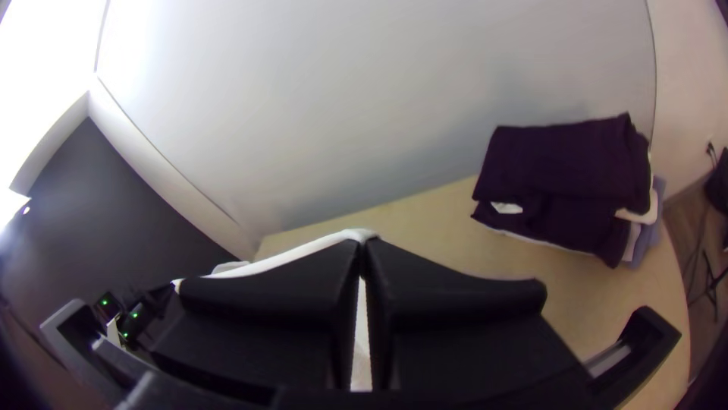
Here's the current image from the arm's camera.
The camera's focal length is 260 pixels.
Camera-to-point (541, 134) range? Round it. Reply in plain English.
Point (541, 134) lies at roughly 34 centimeters from the camera.
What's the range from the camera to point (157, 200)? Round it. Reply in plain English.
The camera depth at point (157, 200) is 136 centimeters.
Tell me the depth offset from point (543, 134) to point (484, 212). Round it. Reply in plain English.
The offset in depth of point (484, 212) relative to point (543, 134) is 7 centimeters.
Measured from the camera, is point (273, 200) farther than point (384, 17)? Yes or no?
yes
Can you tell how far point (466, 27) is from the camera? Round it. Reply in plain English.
From where the picture was taken, point (466, 27) is about 46 centimeters away.
